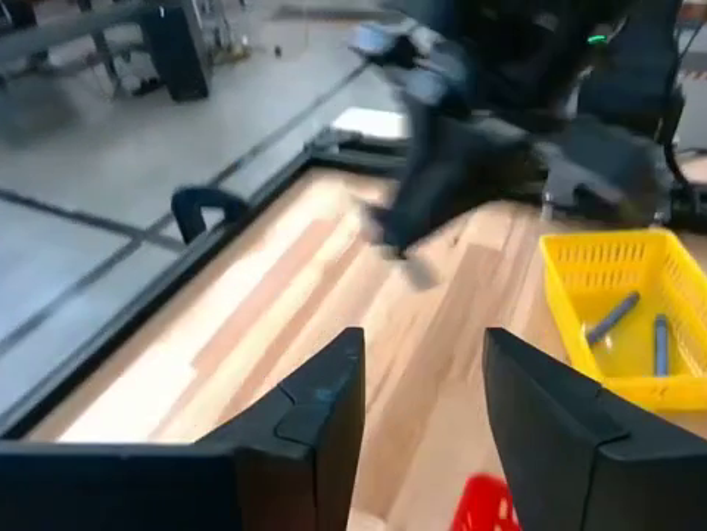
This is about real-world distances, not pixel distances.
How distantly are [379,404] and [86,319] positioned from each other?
5.814 ft

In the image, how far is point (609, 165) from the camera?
171 millimetres

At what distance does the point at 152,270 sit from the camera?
2.004 metres

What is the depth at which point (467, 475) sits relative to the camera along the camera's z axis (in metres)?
0.309

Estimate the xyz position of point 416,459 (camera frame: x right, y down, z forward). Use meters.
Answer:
(0.043, 0.133, 0.323)

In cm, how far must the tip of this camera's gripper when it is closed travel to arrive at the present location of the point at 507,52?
15.5

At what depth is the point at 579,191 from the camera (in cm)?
49.8

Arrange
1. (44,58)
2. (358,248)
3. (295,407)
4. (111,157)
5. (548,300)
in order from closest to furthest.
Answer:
1. (295,407)
2. (548,300)
3. (358,248)
4. (111,157)
5. (44,58)

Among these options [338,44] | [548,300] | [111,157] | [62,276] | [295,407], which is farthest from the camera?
[338,44]

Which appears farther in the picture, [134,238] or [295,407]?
[134,238]

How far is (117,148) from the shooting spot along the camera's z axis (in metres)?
2.991

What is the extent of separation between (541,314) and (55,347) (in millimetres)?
1803

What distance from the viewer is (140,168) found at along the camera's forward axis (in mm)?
2749

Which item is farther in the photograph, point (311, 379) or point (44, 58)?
point (44, 58)

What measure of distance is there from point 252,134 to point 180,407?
275.8 cm

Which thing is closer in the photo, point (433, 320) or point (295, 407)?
point (295, 407)

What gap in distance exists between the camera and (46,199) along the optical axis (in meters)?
2.578

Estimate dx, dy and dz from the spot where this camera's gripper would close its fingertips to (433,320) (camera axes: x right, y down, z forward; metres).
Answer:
(0.054, 0.029, 0.310)

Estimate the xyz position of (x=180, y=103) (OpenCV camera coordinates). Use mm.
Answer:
(-1219, -1143, 3468)

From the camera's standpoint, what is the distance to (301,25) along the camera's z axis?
15.439ft

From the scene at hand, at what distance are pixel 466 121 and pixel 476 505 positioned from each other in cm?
20.1

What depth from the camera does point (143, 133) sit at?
3.114m

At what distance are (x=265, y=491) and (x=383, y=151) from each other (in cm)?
63.5

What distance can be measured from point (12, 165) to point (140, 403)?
10.561 ft

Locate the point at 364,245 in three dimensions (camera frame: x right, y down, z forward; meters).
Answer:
(0.013, -0.021, 0.510)

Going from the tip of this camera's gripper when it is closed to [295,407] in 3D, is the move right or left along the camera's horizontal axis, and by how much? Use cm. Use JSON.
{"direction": "left", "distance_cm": 2.6}

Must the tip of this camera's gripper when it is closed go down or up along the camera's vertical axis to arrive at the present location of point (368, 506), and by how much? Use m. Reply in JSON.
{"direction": "down", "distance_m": 0.134}
